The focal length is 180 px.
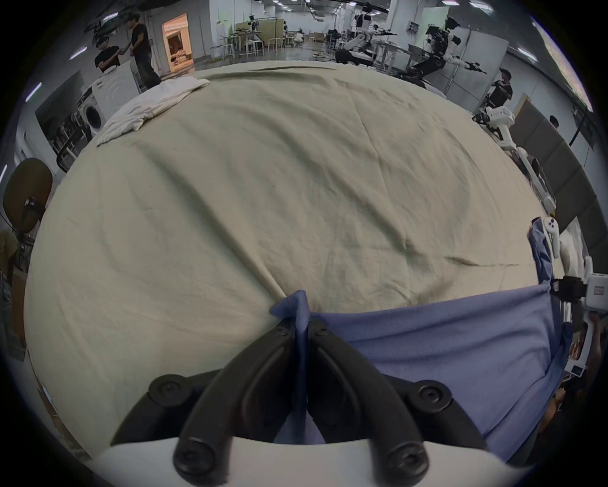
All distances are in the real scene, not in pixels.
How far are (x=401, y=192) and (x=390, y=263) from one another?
6.1cm

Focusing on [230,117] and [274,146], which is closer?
[274,146]

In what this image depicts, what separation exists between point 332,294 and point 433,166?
0.187 m

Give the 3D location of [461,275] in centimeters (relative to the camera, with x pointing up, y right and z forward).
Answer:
(-2.7, 13.7, 11.6)

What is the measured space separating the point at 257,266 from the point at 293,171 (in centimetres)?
7.5

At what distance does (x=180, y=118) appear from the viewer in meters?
0.184

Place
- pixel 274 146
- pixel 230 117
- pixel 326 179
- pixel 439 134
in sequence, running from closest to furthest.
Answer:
pixel 326 179 → pixel 274 146 → pixel 230 117 → pixel 439 134

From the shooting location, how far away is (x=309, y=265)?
0.366 ft

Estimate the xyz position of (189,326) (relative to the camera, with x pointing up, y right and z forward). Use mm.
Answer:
(-52, -72, 90)

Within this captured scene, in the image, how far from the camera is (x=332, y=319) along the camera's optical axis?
0.095 metres

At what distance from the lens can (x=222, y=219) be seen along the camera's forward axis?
4.43 inches

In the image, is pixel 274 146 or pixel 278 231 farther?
pixel 274 146

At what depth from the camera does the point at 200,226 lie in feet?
0.363

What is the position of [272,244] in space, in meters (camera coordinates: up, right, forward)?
(0.000, -0.020, 0.112)

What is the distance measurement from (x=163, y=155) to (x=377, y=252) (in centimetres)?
23.4

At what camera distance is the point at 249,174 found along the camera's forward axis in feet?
0.430

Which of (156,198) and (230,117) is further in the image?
(230,117)

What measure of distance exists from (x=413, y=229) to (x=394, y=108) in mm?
265

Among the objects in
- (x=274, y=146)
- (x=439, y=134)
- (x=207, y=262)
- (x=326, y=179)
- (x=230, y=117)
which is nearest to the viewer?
(x=207, y=262)

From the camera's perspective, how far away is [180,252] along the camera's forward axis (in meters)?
0.103

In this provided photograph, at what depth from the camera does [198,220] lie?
0.112 metres

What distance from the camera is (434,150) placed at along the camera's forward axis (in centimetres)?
18.0

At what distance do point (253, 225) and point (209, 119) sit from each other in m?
0.188
